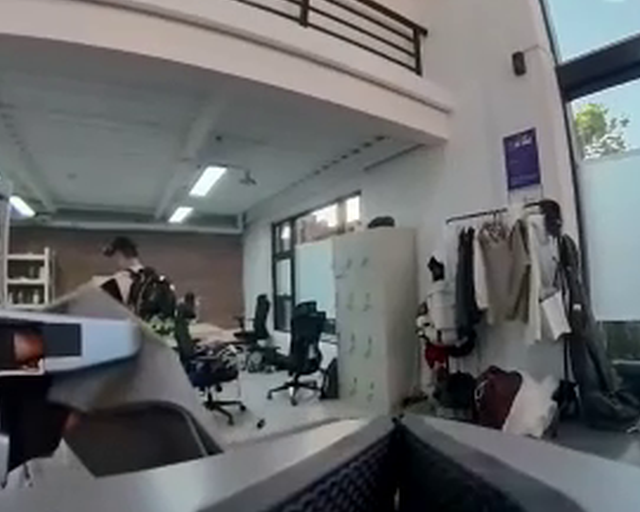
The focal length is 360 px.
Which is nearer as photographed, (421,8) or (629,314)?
(629,314)

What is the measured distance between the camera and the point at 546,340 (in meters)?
2.126

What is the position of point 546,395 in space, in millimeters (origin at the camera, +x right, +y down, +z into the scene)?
(1445, 946, 1957)

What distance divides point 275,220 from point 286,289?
123.1 centimetres

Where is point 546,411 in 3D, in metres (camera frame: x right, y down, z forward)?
(1.411, 1.036, 1.898)

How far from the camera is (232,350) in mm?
3580

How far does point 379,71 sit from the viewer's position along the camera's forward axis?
266.9 cm

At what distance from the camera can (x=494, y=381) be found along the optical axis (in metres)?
2.049

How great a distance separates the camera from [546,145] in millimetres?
2279

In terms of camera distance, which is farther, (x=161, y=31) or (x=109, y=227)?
(x=109, y=227)

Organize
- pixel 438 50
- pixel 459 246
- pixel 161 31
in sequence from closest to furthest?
pixel 161 31 < pixel 459 246 < pixel 438 50

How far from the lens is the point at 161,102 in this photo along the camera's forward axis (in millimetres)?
2988

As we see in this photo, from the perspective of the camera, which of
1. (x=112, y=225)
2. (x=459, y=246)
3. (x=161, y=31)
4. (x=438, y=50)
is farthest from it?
(x=112, y=225)

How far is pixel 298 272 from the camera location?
19.937 feet

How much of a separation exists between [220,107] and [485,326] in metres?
2.847

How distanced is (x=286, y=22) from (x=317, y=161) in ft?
7.667

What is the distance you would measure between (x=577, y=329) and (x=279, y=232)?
16.514 feet

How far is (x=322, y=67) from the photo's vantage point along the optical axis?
2470 mm

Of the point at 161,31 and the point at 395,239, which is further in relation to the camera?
the point at 395,239

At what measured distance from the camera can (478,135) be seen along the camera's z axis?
282.9 cm

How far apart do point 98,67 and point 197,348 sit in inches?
99.59

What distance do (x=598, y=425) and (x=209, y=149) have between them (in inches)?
174.75

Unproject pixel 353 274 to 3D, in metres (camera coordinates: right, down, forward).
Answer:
(0.335, 0.197, 3.653)
